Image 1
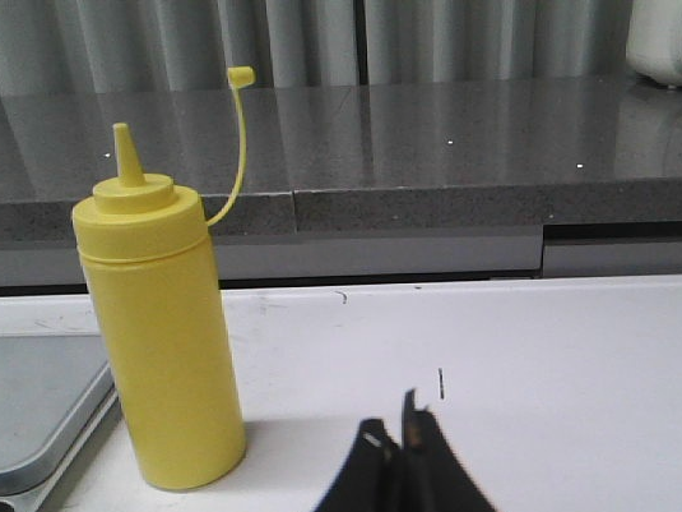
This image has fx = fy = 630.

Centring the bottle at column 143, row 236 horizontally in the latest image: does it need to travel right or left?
Right
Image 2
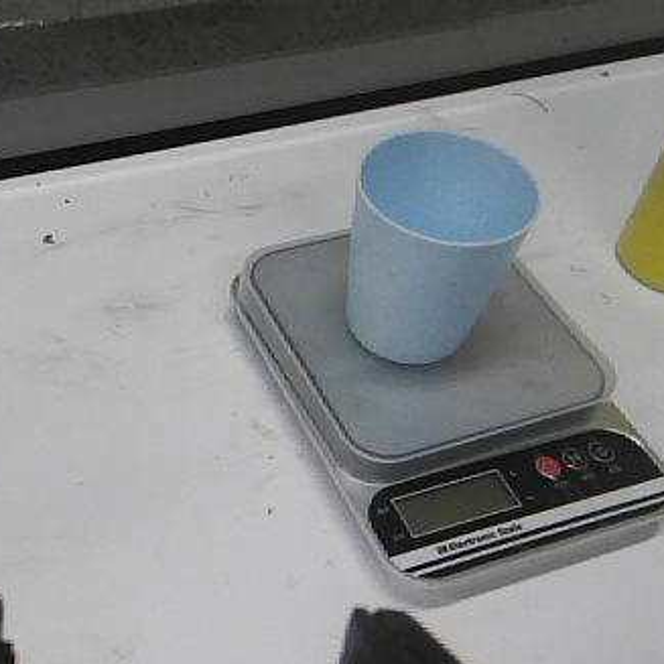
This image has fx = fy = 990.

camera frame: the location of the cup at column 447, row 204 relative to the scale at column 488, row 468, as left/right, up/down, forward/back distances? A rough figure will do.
Left 18 millimeters; up 118 millimeters; forward 0 millimeters
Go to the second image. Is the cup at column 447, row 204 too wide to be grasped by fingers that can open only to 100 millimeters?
No
